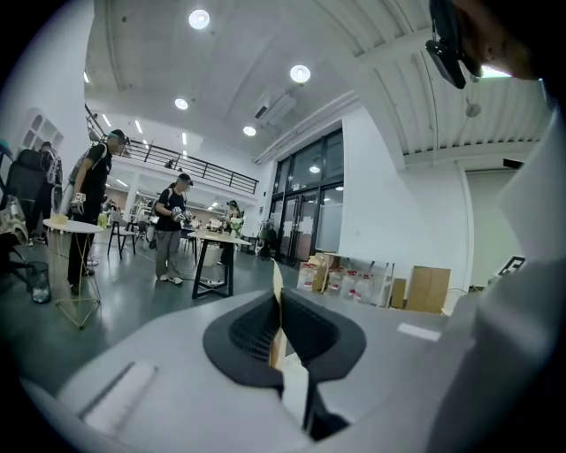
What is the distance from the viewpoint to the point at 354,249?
8.237 feet

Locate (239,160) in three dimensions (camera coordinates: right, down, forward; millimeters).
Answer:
(-2113, -3399, 6457)

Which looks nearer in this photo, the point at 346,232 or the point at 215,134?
the point at 346,232

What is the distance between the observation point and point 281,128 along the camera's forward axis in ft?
16.574

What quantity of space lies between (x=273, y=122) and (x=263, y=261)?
17.812ft

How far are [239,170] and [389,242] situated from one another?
6.807m

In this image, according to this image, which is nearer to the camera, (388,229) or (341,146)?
(388,229)

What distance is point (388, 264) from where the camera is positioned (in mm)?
1470

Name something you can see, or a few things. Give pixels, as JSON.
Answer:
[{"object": "brush", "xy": [277, 281]}]

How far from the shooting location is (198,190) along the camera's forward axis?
17.594 ft

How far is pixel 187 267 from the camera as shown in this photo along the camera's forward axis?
2224 millimetres

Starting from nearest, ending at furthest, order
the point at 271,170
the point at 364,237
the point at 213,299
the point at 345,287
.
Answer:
the point at 213,299
the point at 345,287
the point at 364,237
the point at 271,170

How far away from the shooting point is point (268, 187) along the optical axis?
6.072m

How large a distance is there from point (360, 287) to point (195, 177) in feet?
21.597

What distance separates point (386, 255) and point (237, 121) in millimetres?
6847

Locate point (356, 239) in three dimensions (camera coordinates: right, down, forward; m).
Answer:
(1.576, 0.287, 2.500)

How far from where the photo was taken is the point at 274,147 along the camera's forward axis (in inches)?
221.73

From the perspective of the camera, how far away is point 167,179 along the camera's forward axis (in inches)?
168.82
